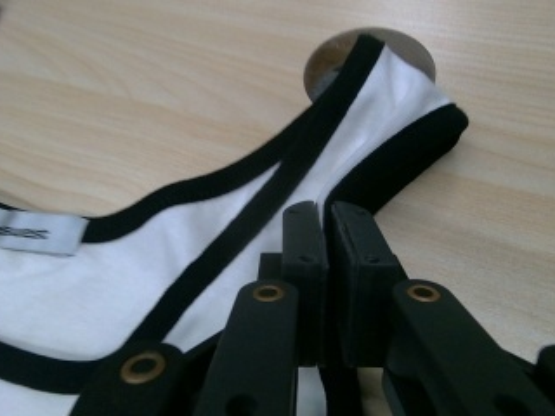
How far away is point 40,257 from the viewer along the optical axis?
13.6 centimetres

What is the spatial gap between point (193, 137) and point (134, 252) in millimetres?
49

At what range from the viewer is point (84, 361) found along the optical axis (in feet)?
0.383

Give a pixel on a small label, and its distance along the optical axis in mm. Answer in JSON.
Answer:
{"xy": [19, 233], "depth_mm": 142}

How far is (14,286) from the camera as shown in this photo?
13.3 centimetres

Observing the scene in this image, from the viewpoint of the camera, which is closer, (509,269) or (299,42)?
(509,269)

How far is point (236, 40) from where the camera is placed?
0.168 meters

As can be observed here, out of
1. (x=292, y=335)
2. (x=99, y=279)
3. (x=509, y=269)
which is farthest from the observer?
(x=99, y=279)

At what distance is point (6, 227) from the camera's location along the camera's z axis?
0.471 ft

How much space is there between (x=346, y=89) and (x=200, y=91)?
65 mm

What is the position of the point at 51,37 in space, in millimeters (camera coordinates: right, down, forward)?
(-113, -86, 190)

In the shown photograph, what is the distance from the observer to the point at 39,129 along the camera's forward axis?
164 millimetres

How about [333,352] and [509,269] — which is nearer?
[333,352]

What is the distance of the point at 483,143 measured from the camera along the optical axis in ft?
0.417

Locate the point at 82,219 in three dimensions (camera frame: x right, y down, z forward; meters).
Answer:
(-0.071, 0.004, 0.140)

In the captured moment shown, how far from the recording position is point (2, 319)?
0.420 feet

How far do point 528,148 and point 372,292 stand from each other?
9.1 cm

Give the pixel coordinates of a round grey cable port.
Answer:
[328,66]

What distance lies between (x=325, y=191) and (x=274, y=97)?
0.057 m
